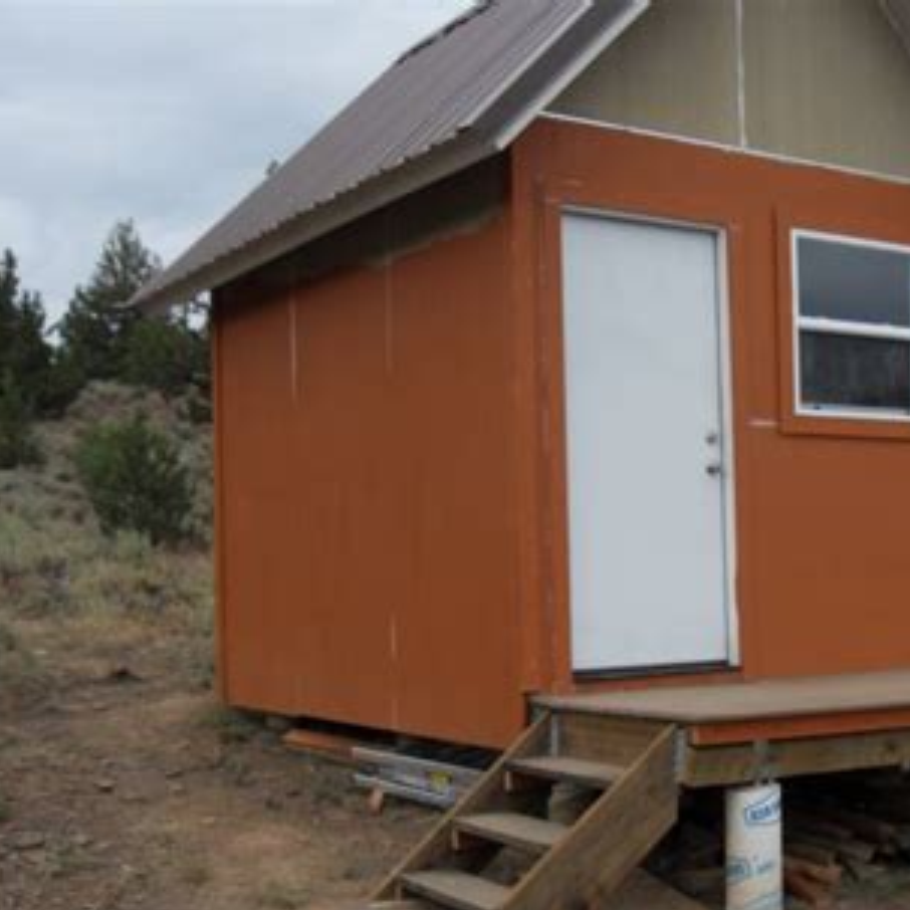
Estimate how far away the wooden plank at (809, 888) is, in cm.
648.8
